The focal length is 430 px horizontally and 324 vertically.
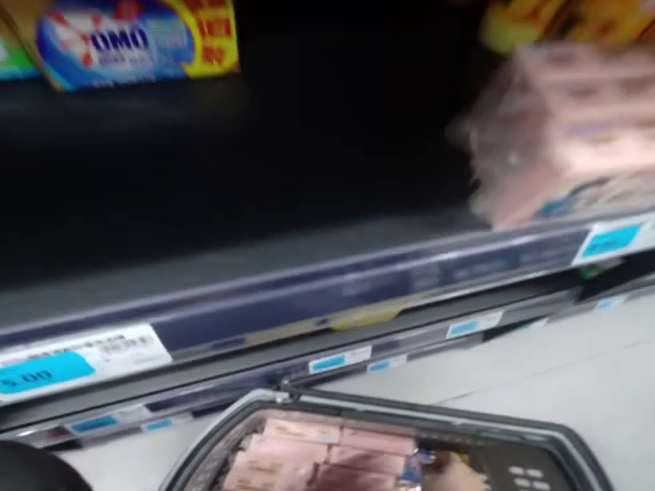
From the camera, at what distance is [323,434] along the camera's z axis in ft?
1.84

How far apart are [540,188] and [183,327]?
0.19 meters

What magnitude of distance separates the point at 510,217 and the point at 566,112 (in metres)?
0.06

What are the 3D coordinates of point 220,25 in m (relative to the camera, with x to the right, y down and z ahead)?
(-0.059, -0.158, 0.271)

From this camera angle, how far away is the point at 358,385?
0.89 metres

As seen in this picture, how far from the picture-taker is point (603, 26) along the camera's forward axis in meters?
0.29

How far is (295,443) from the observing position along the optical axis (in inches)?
21.47

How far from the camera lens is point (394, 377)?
910 millimetres

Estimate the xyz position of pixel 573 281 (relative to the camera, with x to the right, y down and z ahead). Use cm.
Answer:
(34.6, 6.8, 60.0)

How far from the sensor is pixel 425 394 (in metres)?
0.94

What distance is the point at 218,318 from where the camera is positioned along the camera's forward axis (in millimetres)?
206

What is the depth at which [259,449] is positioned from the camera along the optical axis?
0.54 m

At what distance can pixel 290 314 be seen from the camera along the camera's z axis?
0.22m

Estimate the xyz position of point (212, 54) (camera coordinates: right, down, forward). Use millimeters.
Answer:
(-68, -146, 285)

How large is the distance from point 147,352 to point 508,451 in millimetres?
570
